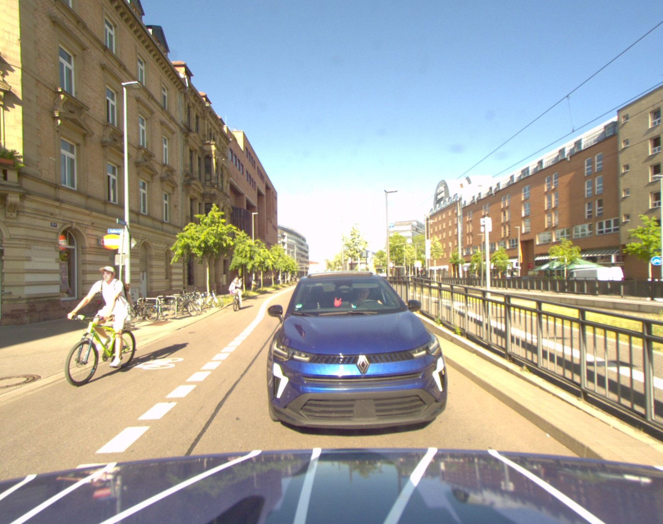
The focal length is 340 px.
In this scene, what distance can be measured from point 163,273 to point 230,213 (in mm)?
16162

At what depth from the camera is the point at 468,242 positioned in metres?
81.7

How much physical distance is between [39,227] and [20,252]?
1.23m

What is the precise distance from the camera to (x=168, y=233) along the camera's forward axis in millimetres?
22592

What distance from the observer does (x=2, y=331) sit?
10.6 m

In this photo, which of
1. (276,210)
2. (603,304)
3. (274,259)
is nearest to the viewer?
(603,304)

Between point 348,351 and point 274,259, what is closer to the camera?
point 348,351

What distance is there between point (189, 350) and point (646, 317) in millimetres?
14495

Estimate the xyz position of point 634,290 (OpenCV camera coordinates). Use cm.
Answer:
(1330, 131, 1563)

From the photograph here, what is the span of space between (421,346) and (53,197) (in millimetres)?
15611

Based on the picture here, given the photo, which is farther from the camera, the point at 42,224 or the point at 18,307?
the point at 42,224

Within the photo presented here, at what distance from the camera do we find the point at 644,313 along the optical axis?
1259 centimetres

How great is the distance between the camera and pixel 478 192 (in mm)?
78475

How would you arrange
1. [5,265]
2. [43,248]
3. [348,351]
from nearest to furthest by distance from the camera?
1. [348,351]
2. [5,265]
3. [43,248]

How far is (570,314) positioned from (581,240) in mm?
42154

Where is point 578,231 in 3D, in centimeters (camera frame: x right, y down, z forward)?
(3325, -397, 4806)

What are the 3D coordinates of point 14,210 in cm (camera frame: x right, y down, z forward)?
(-1068, -172, 1109)

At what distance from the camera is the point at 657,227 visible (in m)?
29.0

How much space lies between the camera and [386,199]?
14646 millimetres

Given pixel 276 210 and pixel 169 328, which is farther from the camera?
pixel 276 210

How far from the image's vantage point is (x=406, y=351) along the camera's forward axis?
3169 millimetres

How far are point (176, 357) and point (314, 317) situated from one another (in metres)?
4.08

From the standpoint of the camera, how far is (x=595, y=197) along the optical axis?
4440cm
